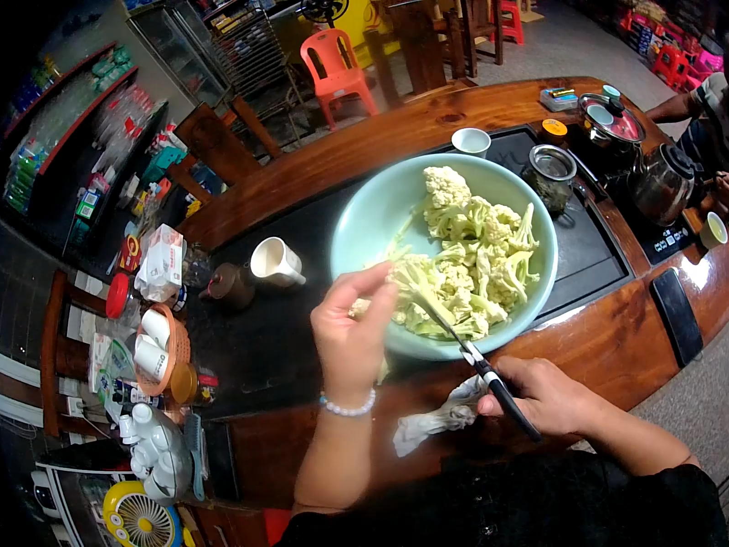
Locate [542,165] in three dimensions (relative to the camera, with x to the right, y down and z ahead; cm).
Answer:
(27.8, -17.9, 36.1)

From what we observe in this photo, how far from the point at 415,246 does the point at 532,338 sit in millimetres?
241

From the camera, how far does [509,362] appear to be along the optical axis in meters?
0.251

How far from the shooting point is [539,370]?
0.720 feet

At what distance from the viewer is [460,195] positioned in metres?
0.407

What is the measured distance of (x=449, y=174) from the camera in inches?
15.76

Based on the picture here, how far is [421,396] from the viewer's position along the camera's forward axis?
1.255 feet

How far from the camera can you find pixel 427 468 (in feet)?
1.048

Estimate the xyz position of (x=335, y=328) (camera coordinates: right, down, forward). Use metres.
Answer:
(-0.026, 0.048, 0.242)

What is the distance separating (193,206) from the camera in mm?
1737

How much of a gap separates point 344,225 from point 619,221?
19.63 inches

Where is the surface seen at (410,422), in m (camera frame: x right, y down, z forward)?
(0.058, 0.199, 0.333)

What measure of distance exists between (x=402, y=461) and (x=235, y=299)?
0.424m

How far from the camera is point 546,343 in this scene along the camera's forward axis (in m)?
0.327

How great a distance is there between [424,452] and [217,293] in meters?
0.464

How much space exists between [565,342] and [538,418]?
0.188 metres

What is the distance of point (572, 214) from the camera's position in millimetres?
401
